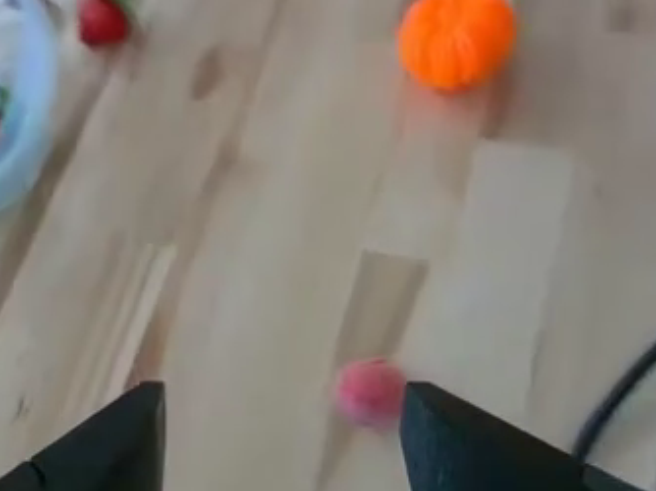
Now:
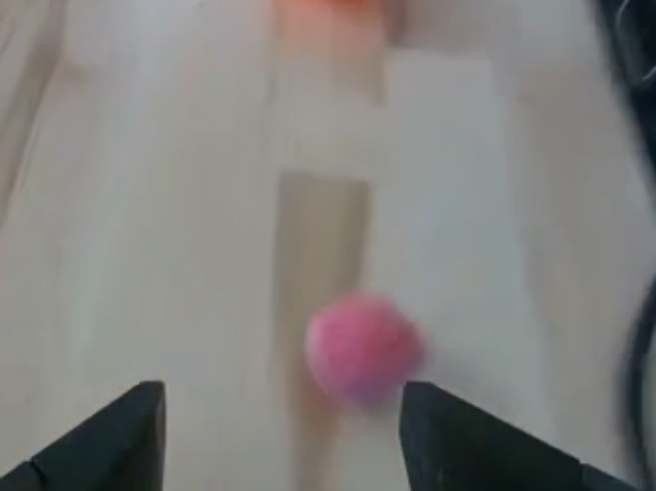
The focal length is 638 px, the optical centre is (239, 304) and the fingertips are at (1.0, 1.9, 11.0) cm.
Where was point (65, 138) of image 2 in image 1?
[230, 220]
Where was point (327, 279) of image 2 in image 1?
[376, 337]
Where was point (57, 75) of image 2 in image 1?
[232, 171]
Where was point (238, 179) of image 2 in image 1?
[334, 256]
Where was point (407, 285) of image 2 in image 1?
[433, 346]
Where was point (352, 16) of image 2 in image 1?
[459, 110]
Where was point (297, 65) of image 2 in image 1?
[404, 159]
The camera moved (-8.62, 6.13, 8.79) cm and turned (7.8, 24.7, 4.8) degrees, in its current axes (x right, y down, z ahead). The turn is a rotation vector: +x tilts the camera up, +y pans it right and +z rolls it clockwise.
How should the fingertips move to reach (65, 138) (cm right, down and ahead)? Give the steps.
Match in image 1: (230, 220)
Lens distortion: small
Corrected for the turn = (230, 220) rotated by (-7.8, -24.7, -4.8) degrees = (-68, 318)
Parallax in y = 318 - 138 = 180 px
Pixels from centre = 318 - 304 = 14 px
Depth = (focal length × move down - pixels from centre × move ahead) / parallax = (638 × 6.13 - 14 × 8.79) / 180 = (3910.94 - 123.06) / 180 = 3787.88 / 180 = 21.0 cm
Right of the camera = (x - centre x) × depth / focal length = (65 - 239) × 21.0 / 638 = -5.7 cm
Down from the camera = (y - centre y) × depth / focal length = (138 - 304) × 21.0 / 638 = -5.5 cm
From the fingertips = (right, down, depth) - fingertips = (-5.7, -5.5, 21.0) - (1.0, 1.9, 11.0) = (-6.7, -7.4, 10.0) cm
Would the fingertips close on that exact spot? no
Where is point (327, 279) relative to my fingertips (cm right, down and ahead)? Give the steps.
Match in image 1: (376, 337)
Lens distortion: small
Corrected for the turn = (376, 337) rotated by (-7.8, -24.7, -4.8) degrees = (103, 427)
Parallax in x = 103 - 327 = -224 px
Pixels from centre = 103 - 239 = -136 px
Depth = (focal length × move right - pixels from centre × move ahead) / parallax = (638 × (-8.62) - (-136) × 8.79) / (-224) = (-5499.56 - (-1195.44)) / (-224) = -4304.12 / (-224) = 19.2 cm
Right of the camera = (x - centre x) × depth / focal length = (327 - 239) × 19.2 / 638 = 2.6 cm
Down from the camera = (y - centre y) × depth / focal length = (279 - 304) × 19.2 / 638 = -0.8 cm
From the fingertips = (right, down, depth) - fingertips = (2.6, -0.8, 19.2) - (1.0, 1.9, 11.0) = (1.6, -2.7, 8.2) cm
Would the fingertips close on that exact spot? no
